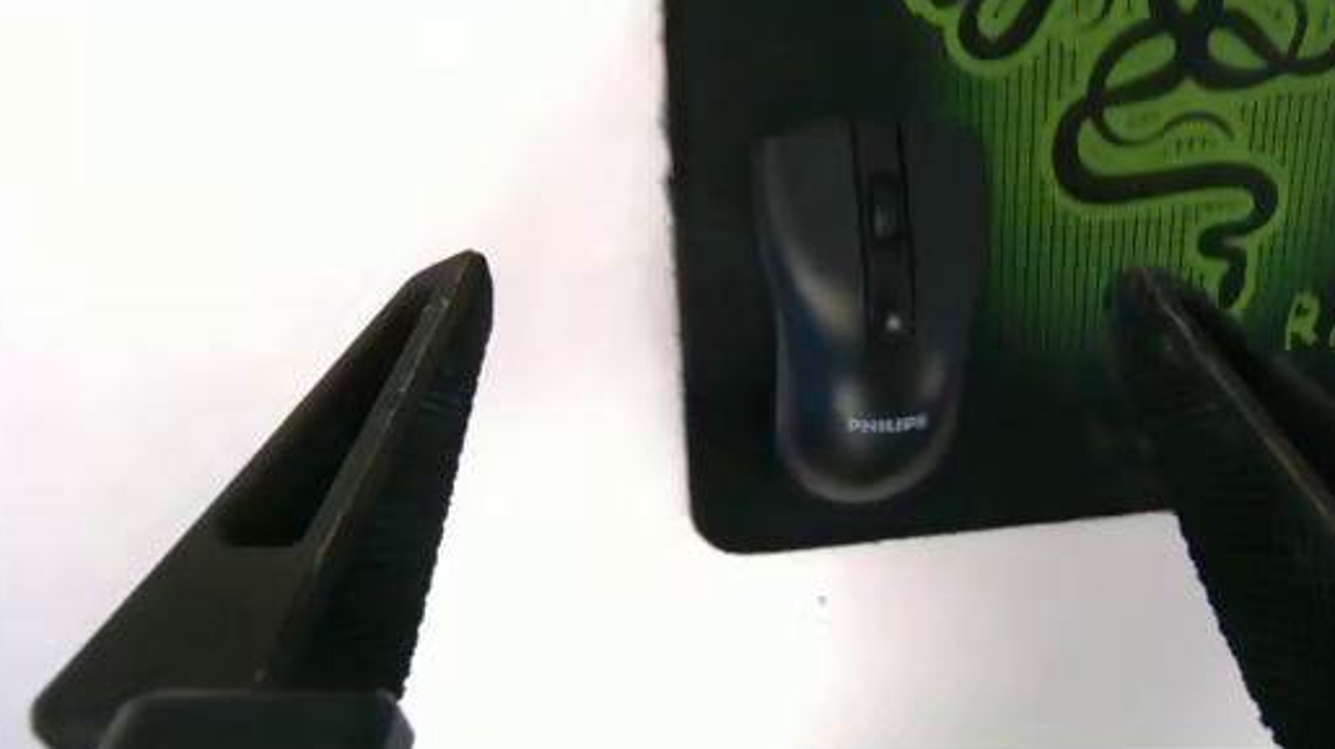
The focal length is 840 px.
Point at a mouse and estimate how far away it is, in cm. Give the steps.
Pixel: (872, 206)
Opposite edges: (870, 120), (870, 501)
Apparent size = 501 - 120 = 381 px
Real size ≈ 11.0 cm
Depth = focal length × real size / apparent size = 840 × 11.0 / 381 = 24.3 cm
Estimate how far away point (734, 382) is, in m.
0.239
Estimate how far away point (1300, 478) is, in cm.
7.7
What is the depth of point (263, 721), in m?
0.060
